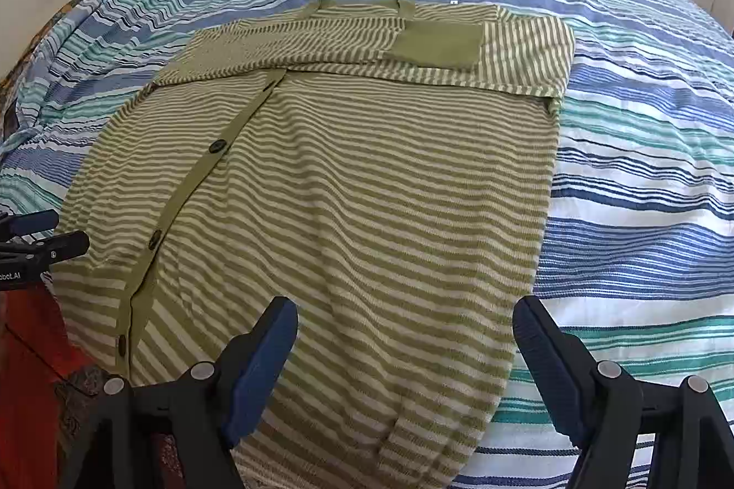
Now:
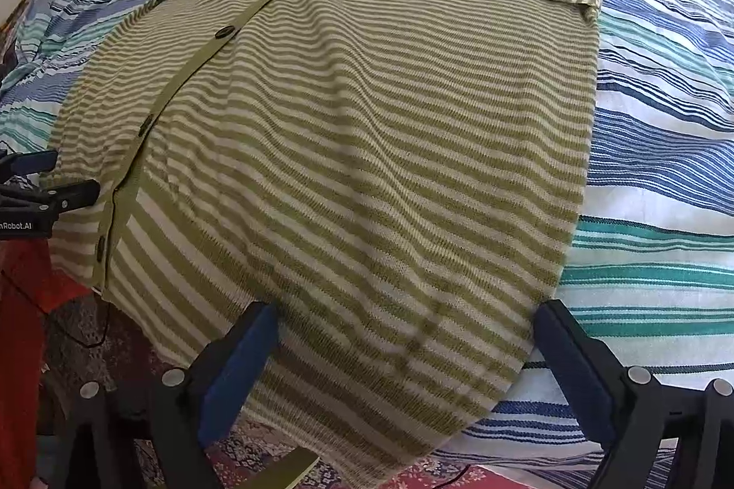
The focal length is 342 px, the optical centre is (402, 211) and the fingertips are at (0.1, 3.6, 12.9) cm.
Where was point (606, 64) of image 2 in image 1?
[563, 167]
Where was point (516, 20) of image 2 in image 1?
[479, 130]
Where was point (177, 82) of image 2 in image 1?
[179, 199]
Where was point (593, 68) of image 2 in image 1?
[548, 176]
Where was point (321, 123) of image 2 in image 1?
[306, 256]
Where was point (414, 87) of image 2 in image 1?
[384, 219]
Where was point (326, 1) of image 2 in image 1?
[306, 114]
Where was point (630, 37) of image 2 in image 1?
[592, 123]
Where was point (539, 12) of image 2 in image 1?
[502, 115]
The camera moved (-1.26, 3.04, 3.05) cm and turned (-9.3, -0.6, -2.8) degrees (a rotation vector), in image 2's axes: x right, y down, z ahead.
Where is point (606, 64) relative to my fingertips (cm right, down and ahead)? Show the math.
Same point in image 1: (563, 167)
Lens distortion: too large to triangulate
Estimated depth ≈ 15.9 cm
Right of the camera ≈ 11.9 cm
Down from the camera ≈ -8.5 cm
From the fingertips = (right, down, depth) - fingertips = (11.9, -8.5, 15.9) - (0.1, 3.6, 12.9) = (11.8, -12.1, 3.0) cm
Would the fingertips close on that exact spot? no
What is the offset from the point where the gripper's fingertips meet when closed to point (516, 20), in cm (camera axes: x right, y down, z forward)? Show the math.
Same point in image 1: (479, 130)
Lens distortion: too large to triangulate
Estimated depth ≈ 17.6 cm
Right of the camera ≈ 6.9 cm
Down from the camera ≈ -11.6 cm
From the fingertips = (right, down, depth) - fingertips = (6.9, -11.6, 17.6) - (0.1, 3.6, 12.9) = (6.8, -15.2, 4.7) cm
Would the fingertips close on that exact spot? no
